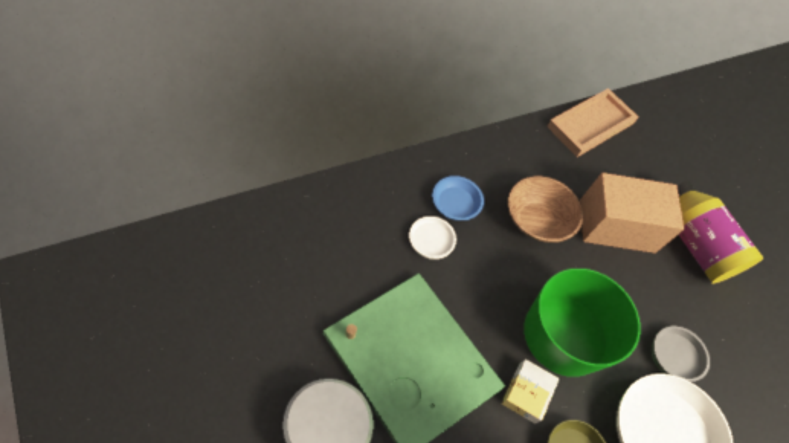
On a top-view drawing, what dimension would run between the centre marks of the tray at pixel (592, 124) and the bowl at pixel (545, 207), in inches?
approx. 7 inches
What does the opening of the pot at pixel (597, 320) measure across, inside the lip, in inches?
approx. 4 inches
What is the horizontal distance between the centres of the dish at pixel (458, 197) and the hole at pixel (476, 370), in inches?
approx. 8 inches
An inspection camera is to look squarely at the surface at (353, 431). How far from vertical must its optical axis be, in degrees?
approx. 0°
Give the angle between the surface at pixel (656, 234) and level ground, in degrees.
approx. 90°
